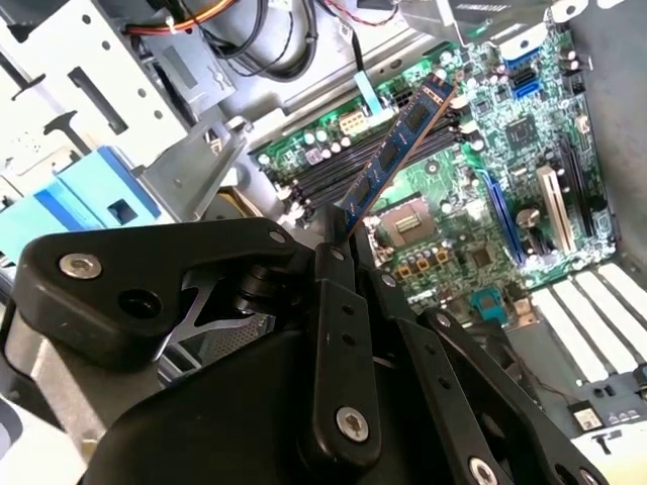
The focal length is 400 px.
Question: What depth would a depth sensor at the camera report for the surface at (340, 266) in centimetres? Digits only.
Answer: 11.5

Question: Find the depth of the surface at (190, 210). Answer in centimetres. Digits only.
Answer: 21.0

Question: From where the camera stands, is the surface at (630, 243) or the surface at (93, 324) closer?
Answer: surface at (93, 324)

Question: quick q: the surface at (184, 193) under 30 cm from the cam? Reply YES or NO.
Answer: YES

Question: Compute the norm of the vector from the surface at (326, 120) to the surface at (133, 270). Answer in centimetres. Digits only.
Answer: 25.8

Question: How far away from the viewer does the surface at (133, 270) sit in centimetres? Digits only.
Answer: 7.5

